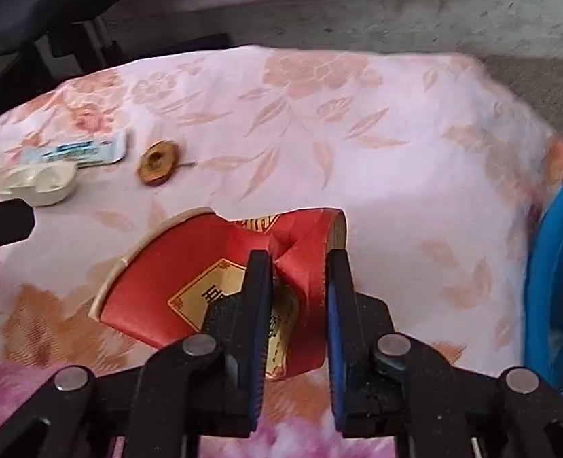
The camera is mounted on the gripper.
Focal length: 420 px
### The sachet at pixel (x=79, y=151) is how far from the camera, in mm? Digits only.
245

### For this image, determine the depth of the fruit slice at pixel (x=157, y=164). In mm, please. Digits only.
227

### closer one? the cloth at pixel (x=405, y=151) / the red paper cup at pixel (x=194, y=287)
red paper cup

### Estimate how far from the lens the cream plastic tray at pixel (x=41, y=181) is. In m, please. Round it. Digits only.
0.22

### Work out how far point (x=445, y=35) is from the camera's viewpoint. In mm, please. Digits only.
954

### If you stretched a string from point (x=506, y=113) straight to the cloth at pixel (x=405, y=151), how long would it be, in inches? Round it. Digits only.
4

